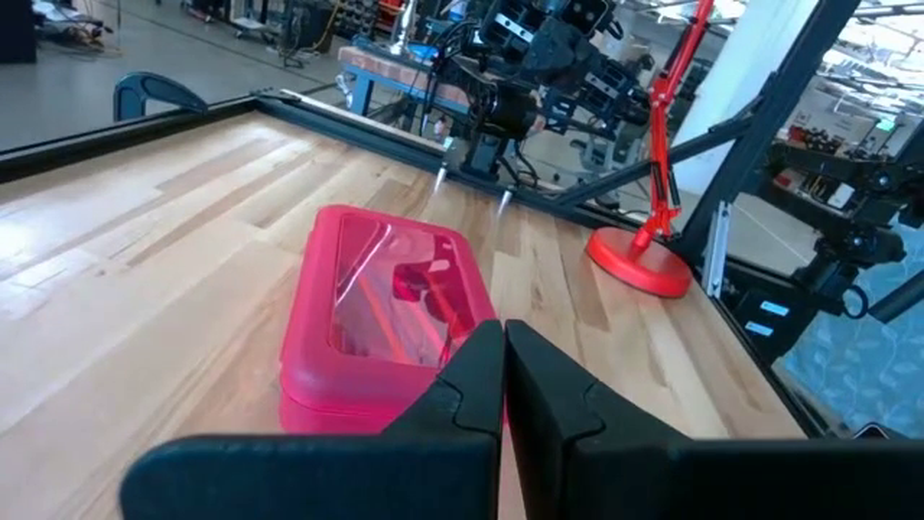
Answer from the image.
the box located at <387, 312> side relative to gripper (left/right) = left
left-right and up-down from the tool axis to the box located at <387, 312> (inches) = left: 3 and down: 4
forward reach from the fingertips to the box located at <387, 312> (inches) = 9
